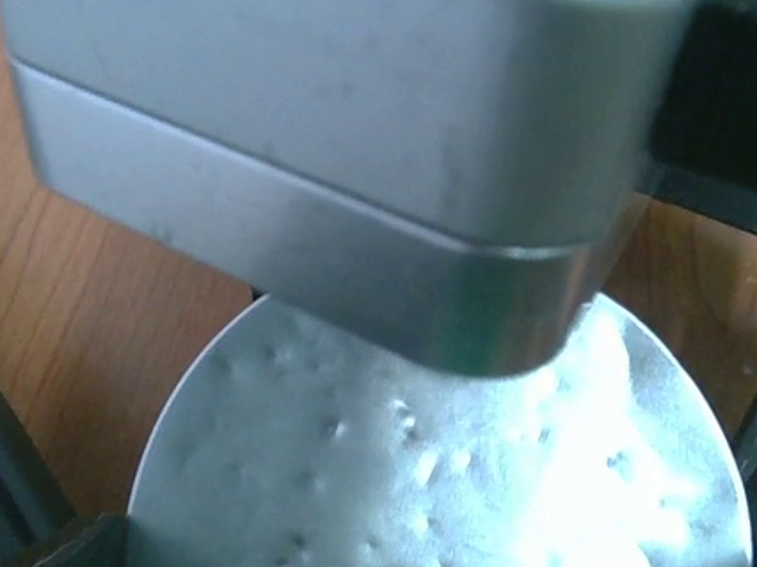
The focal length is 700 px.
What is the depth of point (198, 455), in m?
0.10
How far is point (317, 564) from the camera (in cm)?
9.1
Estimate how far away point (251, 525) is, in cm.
9.3
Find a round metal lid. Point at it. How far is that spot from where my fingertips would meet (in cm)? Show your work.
Where the fingertips would meet: pixel (435, 561), depth ~ 9.5 cm
Round metal lid: pixel (384, 546), depth ~ 9.1 cm
Ahead = object depth - fingertip depth = 9.1 - 9.5 = -0.4 cm
Right of the fingertips ~ -0.7 cm
Down from the fingertips ~ -0.3 cm
Distance = sqrt(ahead**2 + right**2 + down**2) = sqrt((-0.4)**2 + (-0.7)**2 + (-0.3)**2) = 0.9 cm
